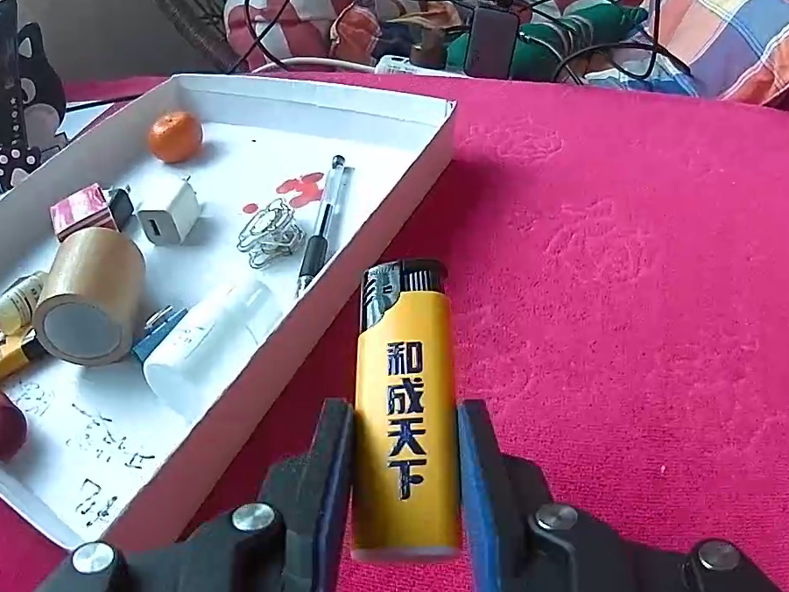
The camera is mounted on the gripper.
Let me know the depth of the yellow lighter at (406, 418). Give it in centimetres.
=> The yellow lighter at (406, 418) appears at a camera distance of 11.0 centimetres.
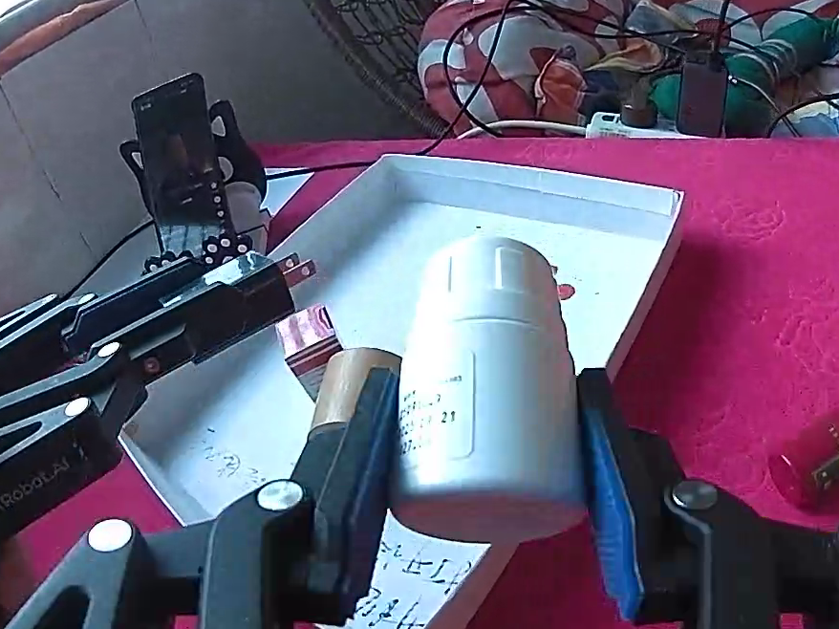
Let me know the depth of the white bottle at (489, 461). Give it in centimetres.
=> The white bottle at (489, 461) appears at a camera distance of 9.1 centimetres.
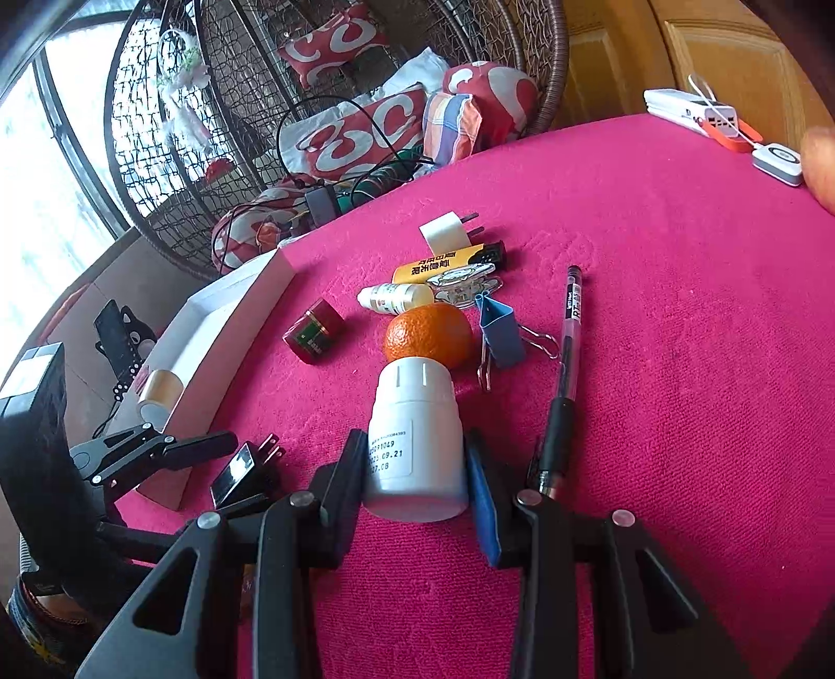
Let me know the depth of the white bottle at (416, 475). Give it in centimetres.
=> The white bottle at (416, 475) appears at a camera distance of 9.2 centimetres.
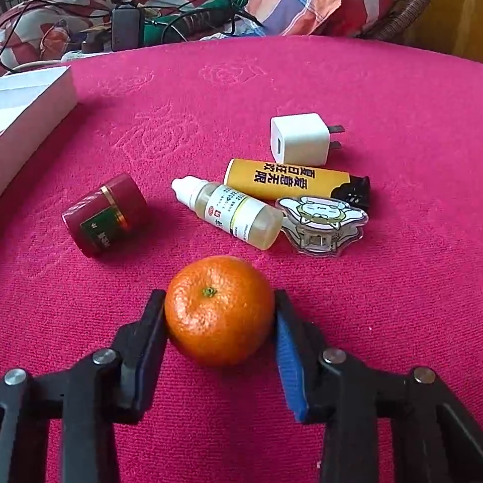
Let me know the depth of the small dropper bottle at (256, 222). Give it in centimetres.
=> The small dropper bottle at (256, 222) appears at a camera distance of 13.5 centimetres.
